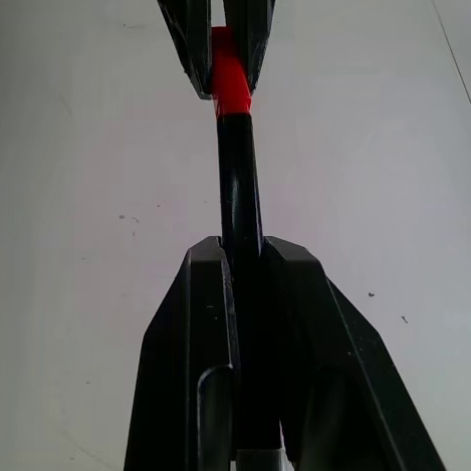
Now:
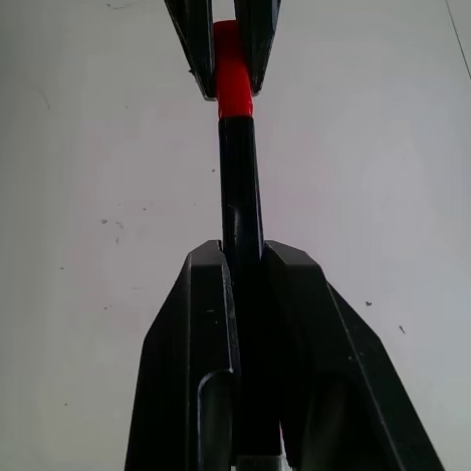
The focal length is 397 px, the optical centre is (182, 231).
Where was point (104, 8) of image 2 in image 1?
[119, 28]
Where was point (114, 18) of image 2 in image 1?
[128, 37]
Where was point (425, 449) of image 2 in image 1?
on the gripper
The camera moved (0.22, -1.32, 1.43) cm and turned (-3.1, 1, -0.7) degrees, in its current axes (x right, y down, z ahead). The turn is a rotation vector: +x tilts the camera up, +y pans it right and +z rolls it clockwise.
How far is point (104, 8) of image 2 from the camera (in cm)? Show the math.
In image 1: (119, 28)
Lens distortion: small
With the camera's turn undone = (119, 28) rotated by (3.1, -1, 0.7) degrees = (113, -1)
Disparity in x = 113 - 104 = 9 px, too small to triangulate
Estimated depth ≈ 22.9 cm
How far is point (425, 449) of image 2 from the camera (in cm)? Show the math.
In image 1: it moves with the camera, so can't triangulate
Estimated depth ≈ 5.2 cm
